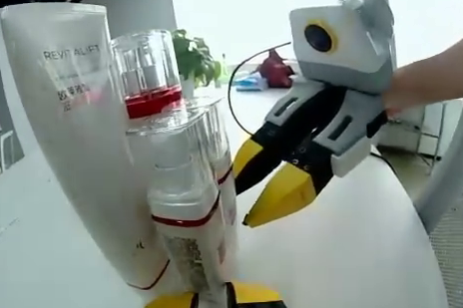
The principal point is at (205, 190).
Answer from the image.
Taking the camera as the origin, where is the white bottle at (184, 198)? Express it as x, y, z in centimeters along x right, y down, z forward. -> (-0.7, 0.5, 7.9)
What is the position of the white tube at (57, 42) expressed in the camera frame? Axes: x right, y down, z forward. Answer in centimeters. -> (-5.5, -5.4, 5.1)
